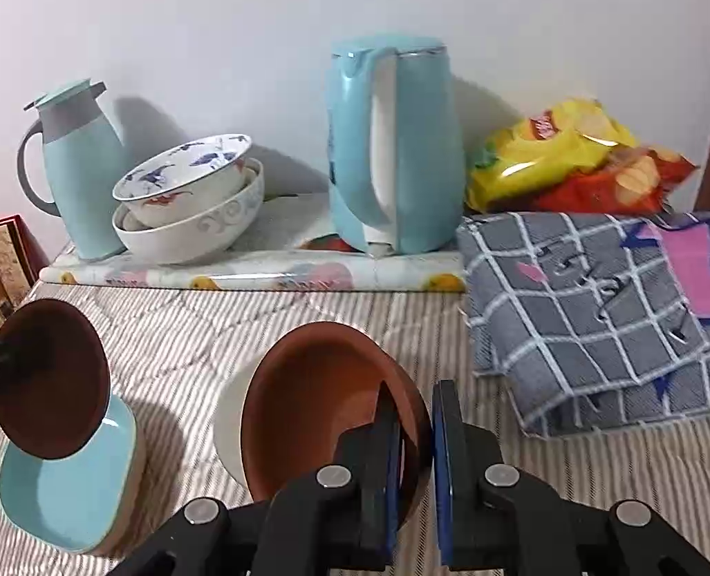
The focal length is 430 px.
### Which is nearer to us in this shot, pixel (x=274, y=83) or pixel (x=351, y=548)?
pixel (x=351, y=548)

### What is the direct line distance between pixel (x=287, y=518) and pixel (x=220, y=213)? I need it in cm.
39.0

### I want to know how far pixel (x=287, y=518) is from the camera. I need it in cm.
6.6

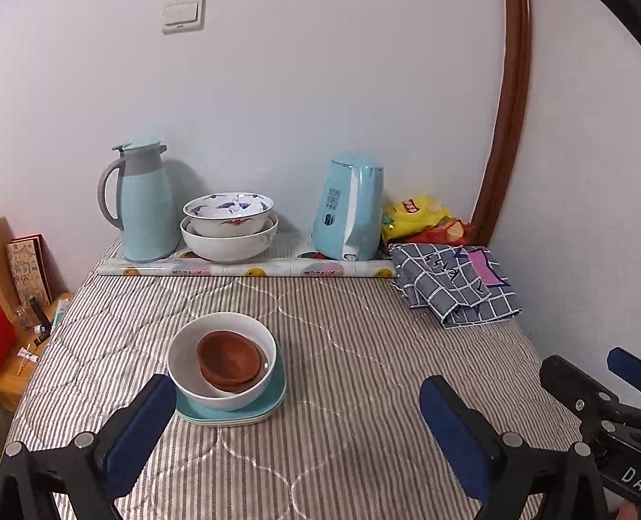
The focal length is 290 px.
### Which is nearer to us in this shot, pixel (x=271, y=409) or pixel (x=459, y=243)?
pixel (x=271, y=409)

### What is the direct line distance between pixel (x=270, y=175) and pixel (x=387, y=169)? I need it in cm.
28.1

### I want to know how far pixel (x=387, y=169) is from the camera. I need it in cm.
68.7

